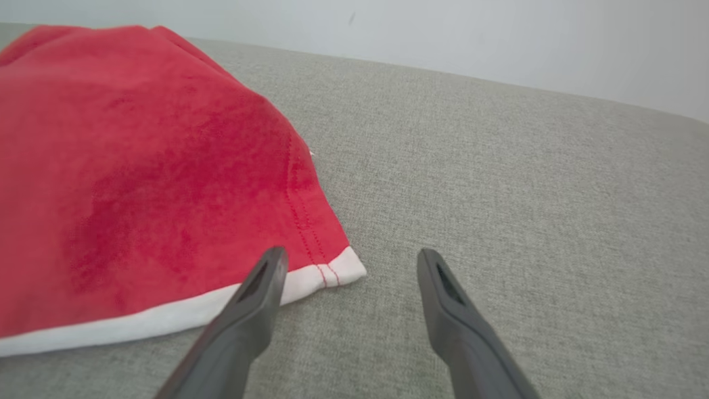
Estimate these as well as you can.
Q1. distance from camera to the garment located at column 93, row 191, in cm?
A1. 10.6 centimeters

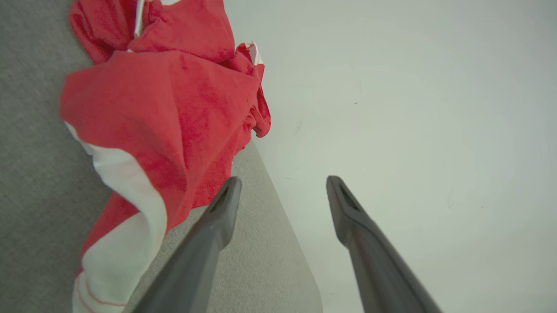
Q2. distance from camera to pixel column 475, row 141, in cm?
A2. 60.4 centimeters

